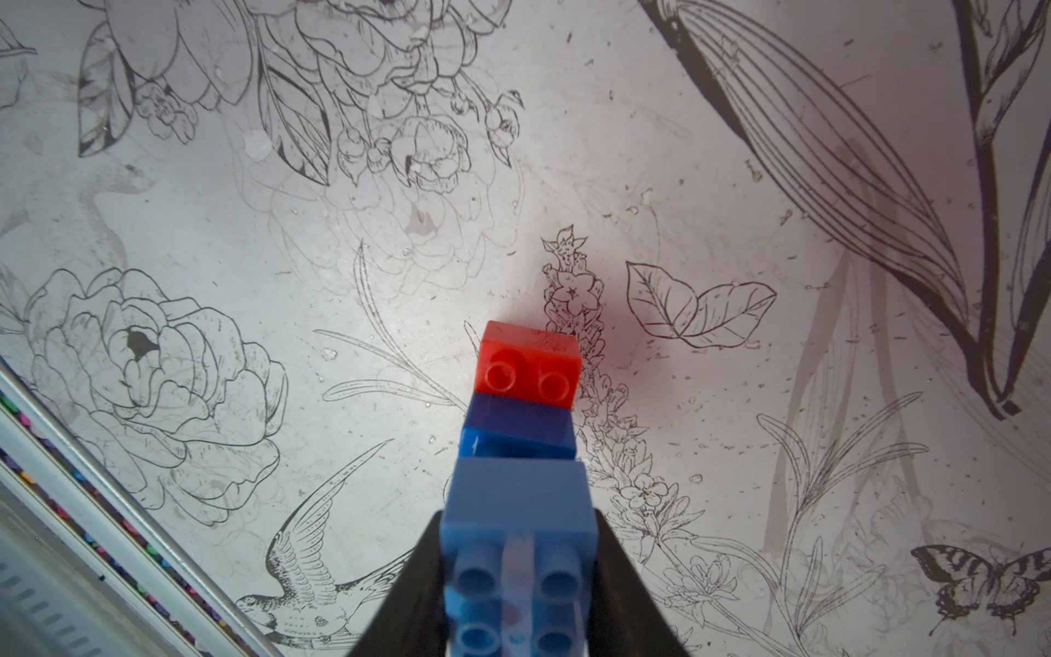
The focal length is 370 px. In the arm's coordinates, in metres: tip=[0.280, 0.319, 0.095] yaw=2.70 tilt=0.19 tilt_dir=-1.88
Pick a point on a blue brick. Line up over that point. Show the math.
Blue brick: at (509, 427)
Going straight down, the gripper lands at: (519, 533)
Error right in the image: about -0.003 m
Error up in the image: about 0.021 m
Image right, in the arm's axes = (cos(yaw), sin(yaw)) = (cos(2.70), sin(2.70)) = (-0.904, 0.427)
Image up, in the arm's axes = (-sin(yaw), cos(yaw)) = (-0.427, -0.904)
Move = error right * image right + error up * image up = -0.003 * (-0.904, 0.427) + 0.021 * (-0.427, -0.904) = (-0.006, -0.020) m
Goal = tip + move = (0.280, 0.319) + (-0.006, -0.020) = (0.274, 0.299) m
Length of the move = sqrt((-0.006)^2 + (-0.020)^2) = 0.021 m
Lined up before moving (within 0.02 m)? 0.021 >= 0.02, so no
